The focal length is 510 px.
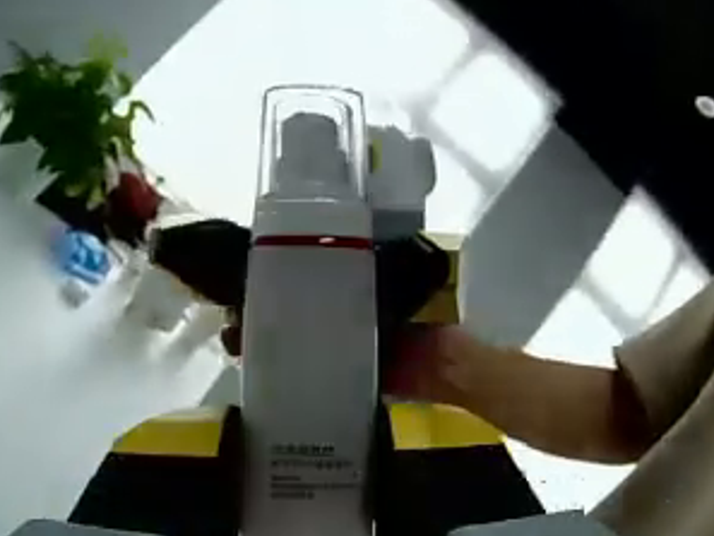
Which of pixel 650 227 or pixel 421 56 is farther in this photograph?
pixel 650 227

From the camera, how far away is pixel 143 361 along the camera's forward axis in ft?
2.701

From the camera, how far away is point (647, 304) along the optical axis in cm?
271.7

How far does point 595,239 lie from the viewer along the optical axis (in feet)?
8.575

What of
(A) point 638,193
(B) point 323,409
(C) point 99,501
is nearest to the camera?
(C) point 99,501

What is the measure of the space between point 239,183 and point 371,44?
98.1 centimetres

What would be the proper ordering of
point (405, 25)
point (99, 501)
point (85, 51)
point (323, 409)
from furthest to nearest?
point (405, 25), point (85, 51), point (323, 409), point (99, 501)

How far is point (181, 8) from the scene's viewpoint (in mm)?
2215

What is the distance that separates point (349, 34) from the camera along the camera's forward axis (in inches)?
94.28

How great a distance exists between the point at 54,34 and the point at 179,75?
0.745 meters

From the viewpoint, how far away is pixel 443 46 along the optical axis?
2.480 m

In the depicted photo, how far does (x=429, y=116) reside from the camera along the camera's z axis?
2475 millimetres

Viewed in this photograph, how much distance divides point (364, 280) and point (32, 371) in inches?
21.99

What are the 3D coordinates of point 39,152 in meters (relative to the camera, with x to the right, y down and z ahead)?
(-0.611, -0.207, 0.827)

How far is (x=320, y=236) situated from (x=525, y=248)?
2573 mm

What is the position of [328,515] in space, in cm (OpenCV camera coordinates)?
(-0.4, 5.1, 9.6)

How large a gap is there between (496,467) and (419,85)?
2.580 meters

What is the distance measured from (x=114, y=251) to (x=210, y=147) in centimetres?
122.4

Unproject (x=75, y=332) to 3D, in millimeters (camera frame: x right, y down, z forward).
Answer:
(-418, 112, 684)

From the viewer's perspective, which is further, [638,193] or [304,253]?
[638,193]

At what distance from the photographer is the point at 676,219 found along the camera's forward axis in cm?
274.5

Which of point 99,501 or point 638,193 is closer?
point 99,501

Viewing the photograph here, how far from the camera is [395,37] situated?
2436 millimetres
